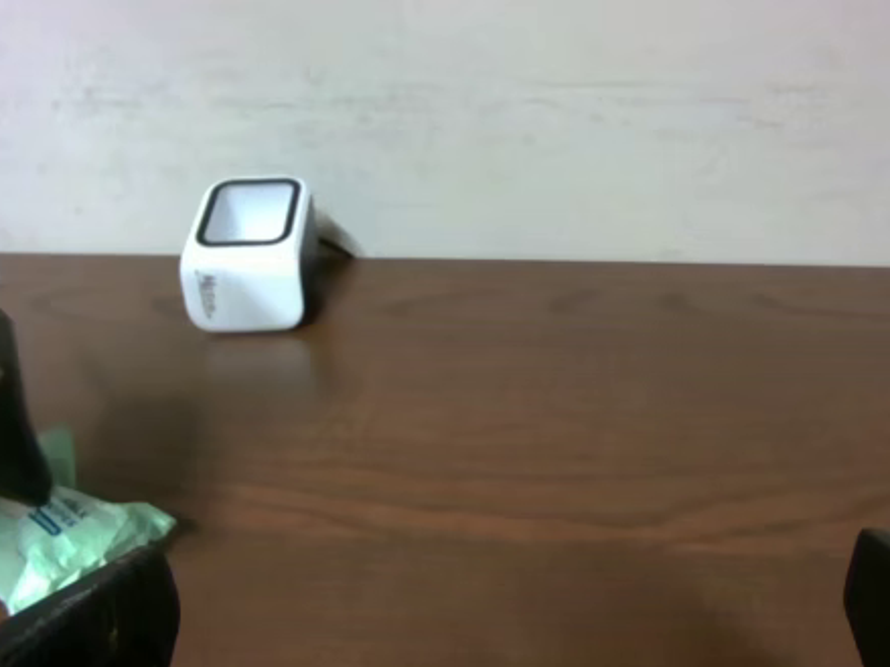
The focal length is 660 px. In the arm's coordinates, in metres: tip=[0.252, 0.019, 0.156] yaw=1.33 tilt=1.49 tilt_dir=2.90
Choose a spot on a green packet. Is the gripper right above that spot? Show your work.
Green packet: pixel (25, 548)
Spot straight below the gripper: below the picture
Offset right in the picture ≈ -0.215 m
Offset up in the picture ≈ 0.144 m
Picture right, in the arm's axes = (cos(yaw), sin(yaw)) = (cos(1.33), sin(1.33)) = (0.238, 0.971)
Picture up, in the arm's axes = (-sin(yaw), cos(yaw)) = (-0.971, 0.238)
Move = offset right × picture right + offset up × picture up = -0.215 × (0.238, 0.971) + 0.144 × (-0.971, 0.238) = (-0.191, -0.174) m
New position = tip + move = (0.252, 0.019) + (-0.191, -0.174) = (0.061, -0.155) m
Length of the move = √((-0.191)² + (-0.174)²) = 0.258 m
Lined up (within 0.02 m)? 0.258 ≥ 0.02, so no
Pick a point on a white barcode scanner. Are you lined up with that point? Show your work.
White barcode scanner: pixel (250, 260)
Spot straight below the gripper: below the picture
Offset right in the picture ≈ -0.182 m
Offset up in the picture ≈ 0.377 m
Picture right, in the arm's axes = (cos(yaw), sin(yaw)) = (cos(1.33), sin(1.33)) = (0.238, 0.971)
Picture up, in the arm's axes = (-sin(yaw), cos(yaw)) = (-0.971, 0.238)
Move = offset right × picture right + offset up × picture up = -0.182 × (0.238, 0.971) + 0.377 × (-0.971, 0.238) = (-0.409, -0.087) m
New position = tip + move = (0.252, 0.019) + (-0.409, -0.087) = (-0.157, -0.068) m
Length of the move = √((-0.409)² + (-0.087)²) = 0.418 m
Lined up (within 0.02 m)? 0.418 ≥ 0.02, so no
